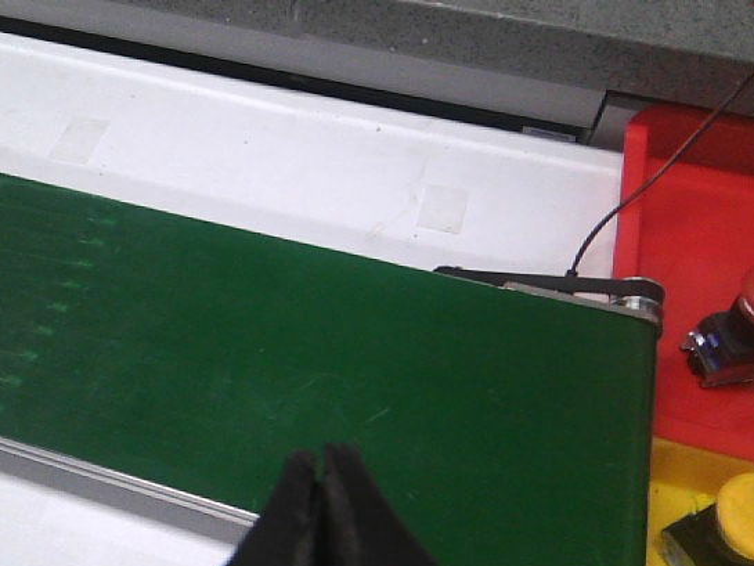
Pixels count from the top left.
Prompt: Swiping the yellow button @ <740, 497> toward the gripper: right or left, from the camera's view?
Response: left

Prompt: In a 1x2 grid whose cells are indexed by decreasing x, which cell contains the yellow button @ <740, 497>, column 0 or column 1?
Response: column 0

